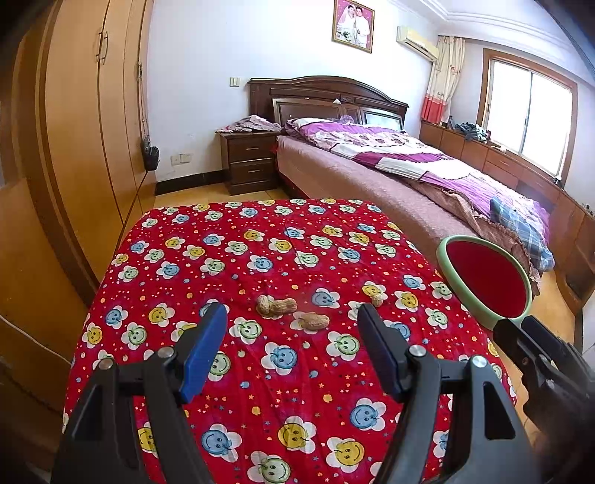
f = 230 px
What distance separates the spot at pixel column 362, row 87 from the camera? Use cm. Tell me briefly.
203.6 centimetres from the camera.

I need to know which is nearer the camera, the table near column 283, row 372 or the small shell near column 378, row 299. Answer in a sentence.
I'd say the table.

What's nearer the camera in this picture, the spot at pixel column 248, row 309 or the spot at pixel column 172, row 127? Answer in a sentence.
The spot at pixel column 248, row 309 is closer.

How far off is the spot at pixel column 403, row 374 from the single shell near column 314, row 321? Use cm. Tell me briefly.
About 19.7 centimetres apart.

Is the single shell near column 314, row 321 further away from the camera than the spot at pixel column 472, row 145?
no

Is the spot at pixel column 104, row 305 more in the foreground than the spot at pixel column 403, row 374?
no

